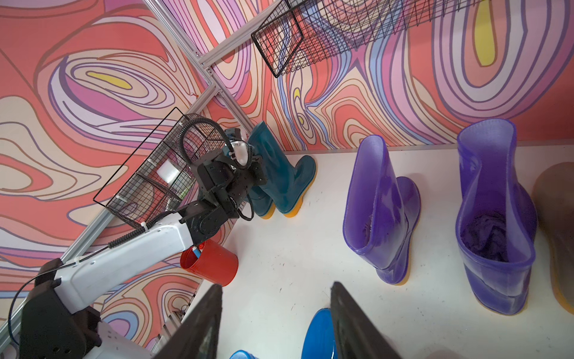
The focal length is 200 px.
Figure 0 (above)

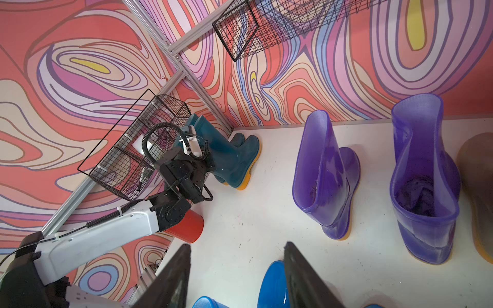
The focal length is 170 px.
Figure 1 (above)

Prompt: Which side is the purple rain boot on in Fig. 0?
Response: Right

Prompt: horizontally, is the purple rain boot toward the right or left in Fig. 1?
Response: Right

